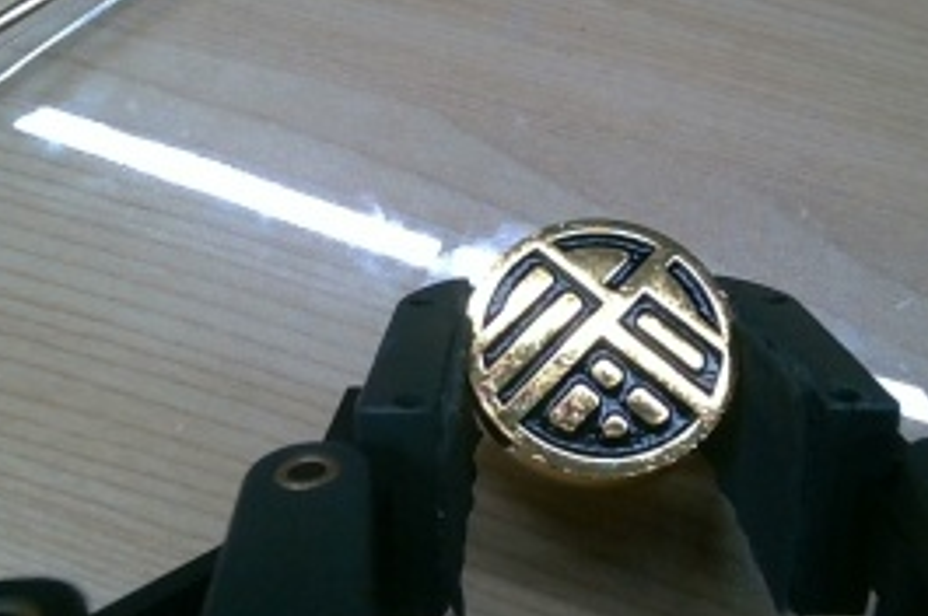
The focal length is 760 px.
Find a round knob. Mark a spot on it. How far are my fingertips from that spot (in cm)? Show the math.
Where the fingertips would meet: pixel (584, 327), depth ≈ 11.2 cm
Round knob: pixel (600, 351), depth ≈ 8.6 cm
Forward = object depth − fingertip depth = 8.6 − 11.2 = -2.6 cm
Right of the fingertips ≈ 0.0 cm
Down from the fingertips ≈ 0.1 cm
Straight-line distance = √(forward² + right² + down²) = √((-2.6)² + 0.0² + 0.1²) = 2.6 cm
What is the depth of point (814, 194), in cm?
13.2
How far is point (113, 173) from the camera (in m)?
0.136
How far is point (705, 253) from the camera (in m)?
0.128
